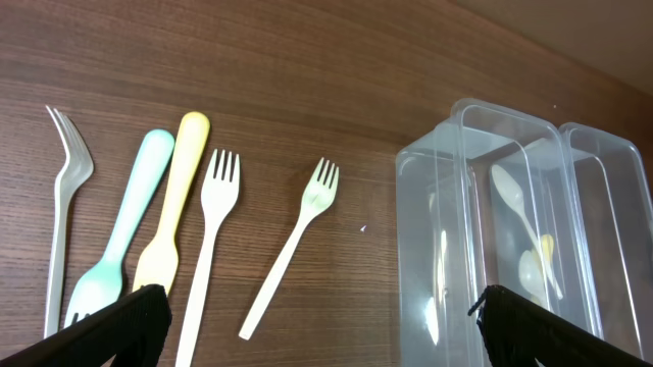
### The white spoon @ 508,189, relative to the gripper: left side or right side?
Right.

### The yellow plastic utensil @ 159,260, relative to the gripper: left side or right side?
Left.

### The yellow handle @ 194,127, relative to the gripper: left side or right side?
Left.

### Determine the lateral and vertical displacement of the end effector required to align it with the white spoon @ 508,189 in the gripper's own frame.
Right by 204 mm, then down by 96 mm.

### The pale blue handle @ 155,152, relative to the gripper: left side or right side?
Left.

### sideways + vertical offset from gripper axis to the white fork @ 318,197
Left by 7 mm, then down by 64 mm.

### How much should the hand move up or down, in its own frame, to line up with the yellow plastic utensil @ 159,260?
Down by 79 mm.

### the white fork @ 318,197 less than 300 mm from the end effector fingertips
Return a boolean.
True

